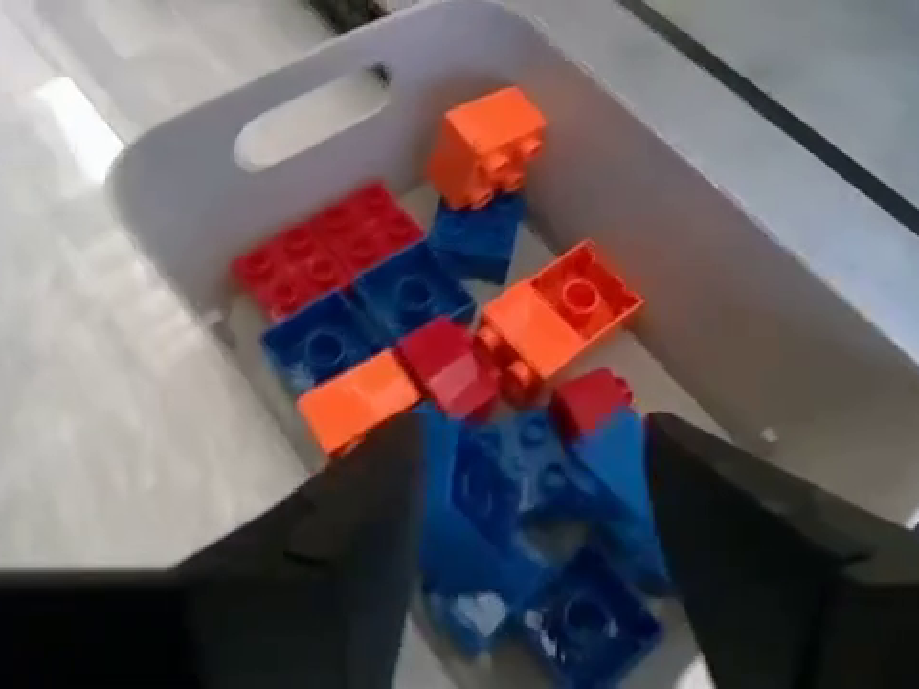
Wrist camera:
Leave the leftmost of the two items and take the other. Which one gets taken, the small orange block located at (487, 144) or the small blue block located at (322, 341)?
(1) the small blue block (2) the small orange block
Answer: (2)
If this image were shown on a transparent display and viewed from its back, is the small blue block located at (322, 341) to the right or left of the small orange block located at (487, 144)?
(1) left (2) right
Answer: (2)
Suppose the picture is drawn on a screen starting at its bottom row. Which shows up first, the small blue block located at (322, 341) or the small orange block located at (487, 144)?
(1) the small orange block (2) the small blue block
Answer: (2)
